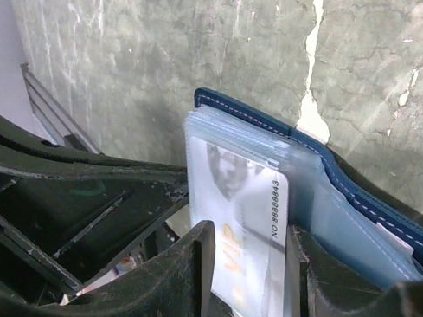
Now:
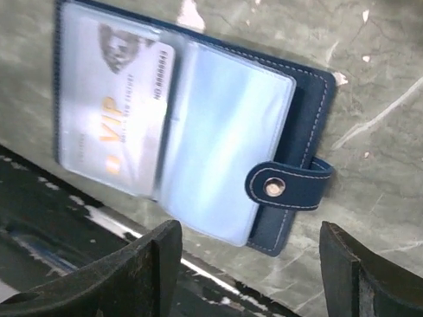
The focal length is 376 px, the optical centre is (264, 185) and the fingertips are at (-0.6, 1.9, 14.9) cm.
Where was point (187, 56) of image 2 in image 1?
[307, 186]
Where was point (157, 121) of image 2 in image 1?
[278, 263]
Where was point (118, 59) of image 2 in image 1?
[228, 185]
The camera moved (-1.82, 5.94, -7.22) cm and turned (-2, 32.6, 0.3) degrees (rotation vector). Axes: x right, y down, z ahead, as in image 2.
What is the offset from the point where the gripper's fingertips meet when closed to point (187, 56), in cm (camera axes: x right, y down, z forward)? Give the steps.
Match in image 1: (307, 186)
Lens distortion: small
Corrected for the turn = (307, 186) rotated by (2, -32.6, -0.3) degrees = (80, 172)
Disparity in y = 172 - 56 = 116 px
Pixels from centre = 172 - 185 = -13 px
Depth = (focal length * move down - pixels from centre * move ahead) / disparity = (376 * 5.94 - (-13) * (-7.22)) / 116 = (2233.44 - 93.86) / 116 = 2139.58 / 116 = 18.4 cm
Right of the camera = (x - centre x) * depth / focal length = (187 - 264) * 18.4 / 376 = -3.8 cm
Down from the camera = (y - centre y) * depth / focal length = (56 - 185) * 18.4 / 376 = -6.3 cm
Offset = (right, down, depth) - fingertips = (-3.8, -6.3, 18.4) - (-0.6, 1.9, 14.9) = (-3.2, -8.2, 3.5) cm
Would closing now pinch that exact spot? no
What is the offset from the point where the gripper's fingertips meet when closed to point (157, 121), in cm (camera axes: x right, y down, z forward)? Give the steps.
Match in image 1: (278, 263)
Lens distortion: small
Corrected for the turn = (278, 263) rotated by (2, -32.6, -0.3) degrees = (44, 261)
Disparity in y = 261 - 121 = 140 px
Pixels from centre = 261 - 185 = 76 px
Depth = (focal length * move down - pixels from centre * move ahead) / disparity = (376 * 5.94 - 76 * (-7.22)) / 140 = (2233.44 - (-548.72)) / 140 = 2782.16 / 140 = 19.9 cm
Right of the camera = (x - centre x) * depth / focal length = (157 - 264) * 19.9 / 376 = -5.7 cm
Down from the camera = (y - centre y) * depth / focal length = (121 - 185) * 19.9 / 376 = -3.4 cm
Offset = (right, down, depth) - fingertips = (-5.7, -3.4, 19.9) - (-0.6, 1.9, 14.9) = (-5.1, -5.3, 5.0) cm
Would closing now pinch that exact spot? no
